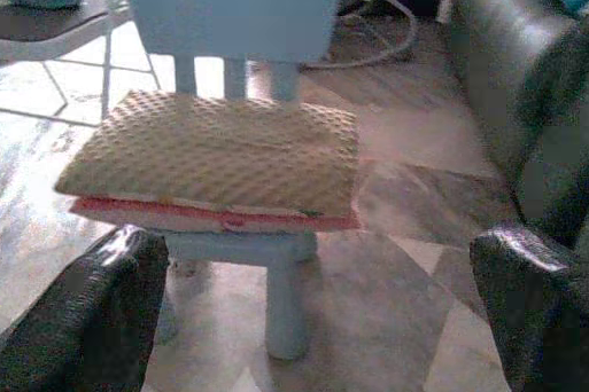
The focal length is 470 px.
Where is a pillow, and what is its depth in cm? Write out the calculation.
Location: (233, 159)
Edges: (78, 152), (354, 174)
Size in pixels = √((354 - 78)² + (174 - 152)²) = 277 px
True size ≈ 40.2 cm
Distance from the camera = focal length × true size / size in pixels = 470 × 40.2 / 277 = 68.2 cm
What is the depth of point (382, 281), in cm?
102.1
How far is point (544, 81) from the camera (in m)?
0.955
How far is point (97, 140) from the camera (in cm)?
69.6
